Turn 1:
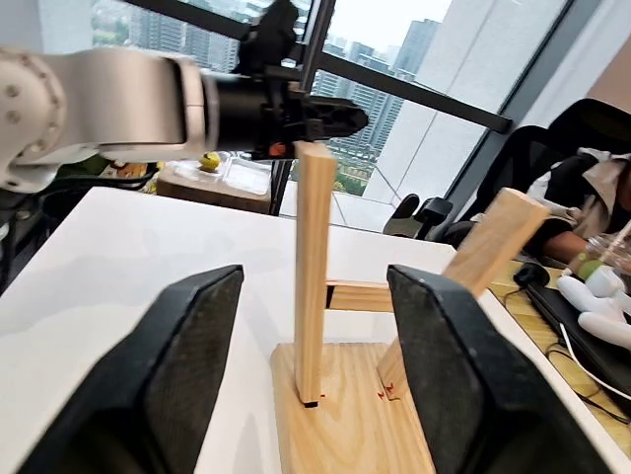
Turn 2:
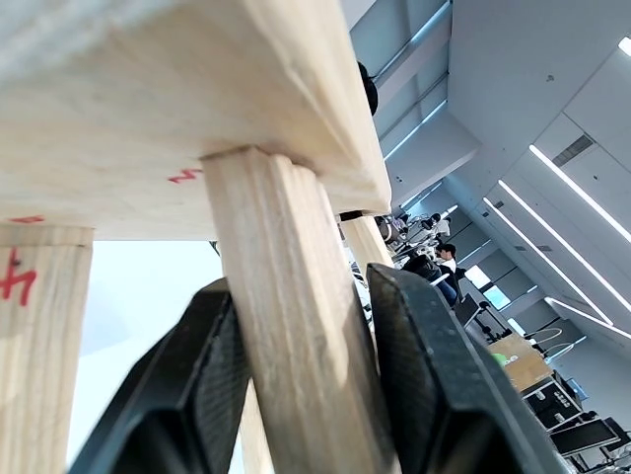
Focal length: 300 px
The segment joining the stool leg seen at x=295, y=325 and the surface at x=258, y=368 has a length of 0.5 in.
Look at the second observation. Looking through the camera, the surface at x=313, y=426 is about 2.4 in away.
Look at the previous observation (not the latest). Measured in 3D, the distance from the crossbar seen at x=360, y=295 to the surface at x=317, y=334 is 1.9 in.
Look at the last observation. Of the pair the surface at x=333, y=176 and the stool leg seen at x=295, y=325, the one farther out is the surface at x=333, y=176.
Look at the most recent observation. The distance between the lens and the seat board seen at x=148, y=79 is 1.8 in.
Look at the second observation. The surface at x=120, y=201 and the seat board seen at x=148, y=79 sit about 2.8 in from each other.
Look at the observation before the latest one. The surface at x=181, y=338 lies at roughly 2.4 in from the camera.
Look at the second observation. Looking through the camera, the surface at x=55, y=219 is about 4.7 in away.
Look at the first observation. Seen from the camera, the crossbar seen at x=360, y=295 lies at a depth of 9.7 in.
